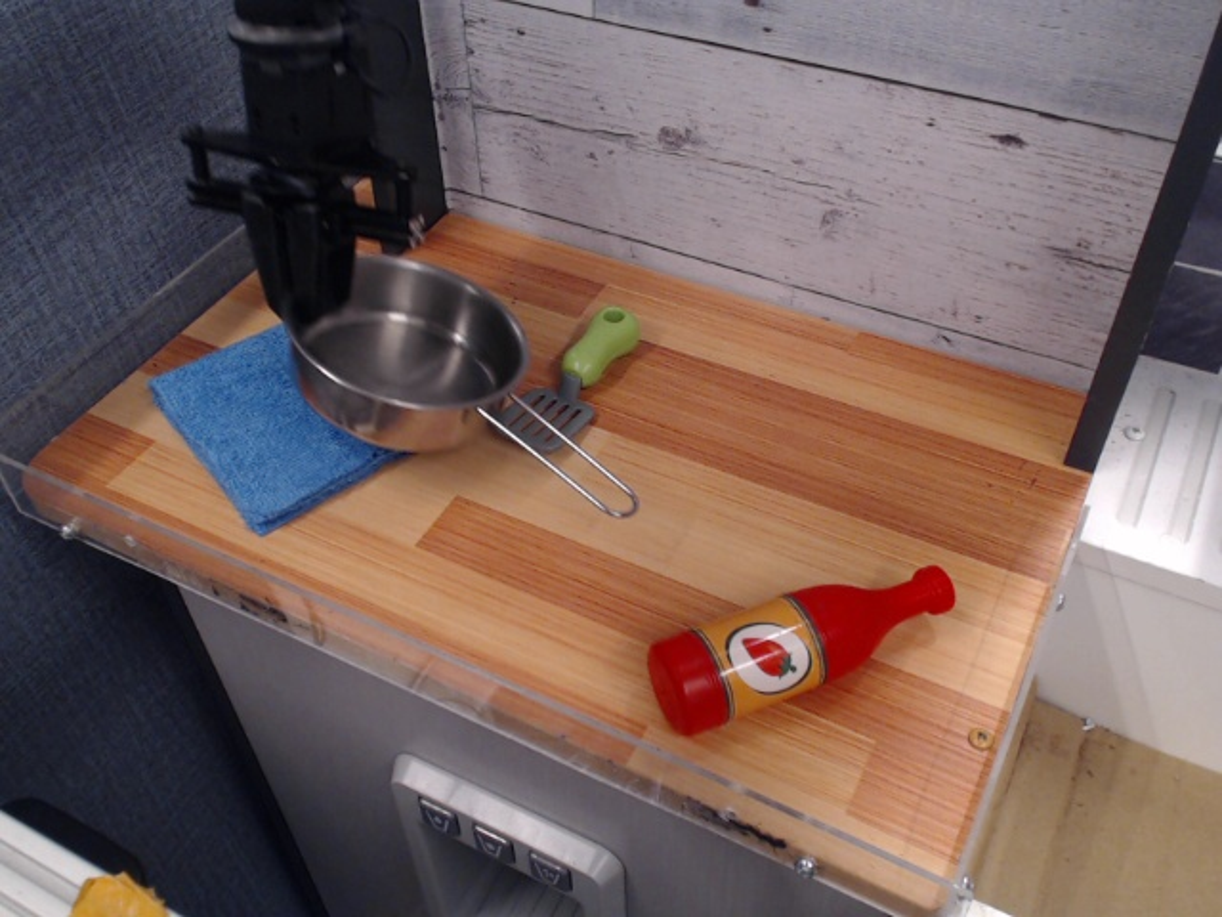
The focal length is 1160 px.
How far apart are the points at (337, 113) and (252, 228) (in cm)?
5.6
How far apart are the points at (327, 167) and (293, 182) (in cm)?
3.9
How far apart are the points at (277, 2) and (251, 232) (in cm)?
8.8
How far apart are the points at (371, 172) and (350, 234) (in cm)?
2.9
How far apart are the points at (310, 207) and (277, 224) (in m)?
0.02
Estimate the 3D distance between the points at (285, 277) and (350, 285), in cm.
2.6
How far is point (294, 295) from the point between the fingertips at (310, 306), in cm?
0.8
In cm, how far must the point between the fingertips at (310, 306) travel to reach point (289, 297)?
0.9
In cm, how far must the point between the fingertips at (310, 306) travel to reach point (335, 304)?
1.1
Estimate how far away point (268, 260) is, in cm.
45.9
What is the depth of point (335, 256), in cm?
47.0
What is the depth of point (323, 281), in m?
0.46
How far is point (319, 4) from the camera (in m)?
0.42
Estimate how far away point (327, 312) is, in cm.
47.4
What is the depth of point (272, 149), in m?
0.44
